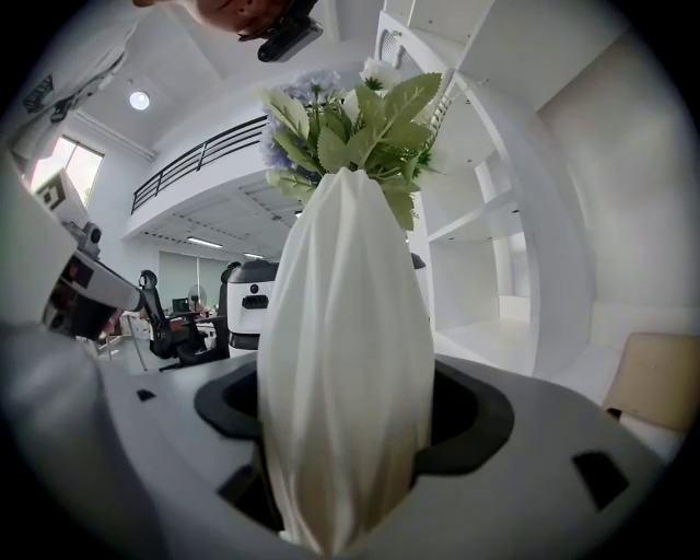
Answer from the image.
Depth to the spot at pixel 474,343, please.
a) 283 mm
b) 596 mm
a
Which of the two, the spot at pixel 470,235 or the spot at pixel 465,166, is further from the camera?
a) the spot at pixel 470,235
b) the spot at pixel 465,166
b
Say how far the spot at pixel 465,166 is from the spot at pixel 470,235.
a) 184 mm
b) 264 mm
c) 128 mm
b
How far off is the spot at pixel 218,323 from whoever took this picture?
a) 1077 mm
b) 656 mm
a
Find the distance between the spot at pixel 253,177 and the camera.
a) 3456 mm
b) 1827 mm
b
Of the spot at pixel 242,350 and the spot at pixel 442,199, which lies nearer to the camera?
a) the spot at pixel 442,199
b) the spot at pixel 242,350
a
